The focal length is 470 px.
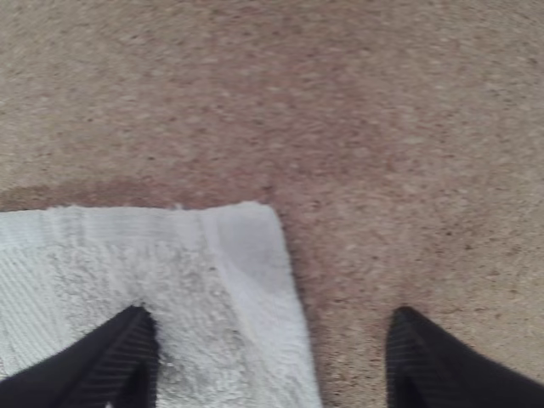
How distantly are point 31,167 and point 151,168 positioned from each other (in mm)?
31

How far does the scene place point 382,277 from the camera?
10.1cm

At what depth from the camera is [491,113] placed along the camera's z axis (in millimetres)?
93

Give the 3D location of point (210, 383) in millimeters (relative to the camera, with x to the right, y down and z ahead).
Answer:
(-16, 40, 105)

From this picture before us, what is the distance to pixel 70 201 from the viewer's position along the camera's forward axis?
97 mm

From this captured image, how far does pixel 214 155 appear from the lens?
0.095 metres

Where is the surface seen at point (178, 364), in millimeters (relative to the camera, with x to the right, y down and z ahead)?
(-24, 35, 104)

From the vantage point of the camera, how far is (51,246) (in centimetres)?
9.8

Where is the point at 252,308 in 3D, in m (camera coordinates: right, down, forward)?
(-0.005, 0.020, 0.098)

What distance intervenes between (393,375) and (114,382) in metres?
0.056

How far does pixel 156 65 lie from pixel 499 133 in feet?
0.252

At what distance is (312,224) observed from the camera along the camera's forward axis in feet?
0.322

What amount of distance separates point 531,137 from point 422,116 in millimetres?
30

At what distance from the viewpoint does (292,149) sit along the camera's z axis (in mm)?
95

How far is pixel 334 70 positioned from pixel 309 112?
0.010m

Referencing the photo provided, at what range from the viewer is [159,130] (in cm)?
9.3

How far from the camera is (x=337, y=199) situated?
9.7 cm
